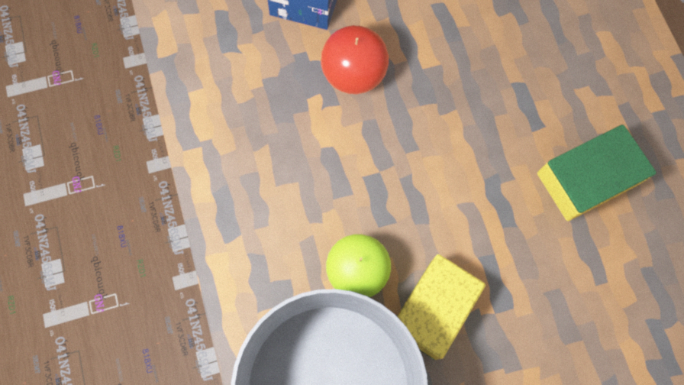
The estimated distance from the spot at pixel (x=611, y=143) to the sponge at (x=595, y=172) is 4cm.
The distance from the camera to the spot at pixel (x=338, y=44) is 67cm.
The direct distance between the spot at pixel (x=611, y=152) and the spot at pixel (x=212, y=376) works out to 106cm.
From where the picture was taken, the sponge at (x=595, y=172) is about 66cm away.
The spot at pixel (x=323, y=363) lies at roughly 63cm from the camera.
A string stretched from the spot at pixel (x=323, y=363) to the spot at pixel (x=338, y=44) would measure 33cm.
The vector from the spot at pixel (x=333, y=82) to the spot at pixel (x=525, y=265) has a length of 29cm.
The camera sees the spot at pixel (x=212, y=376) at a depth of 142cm.
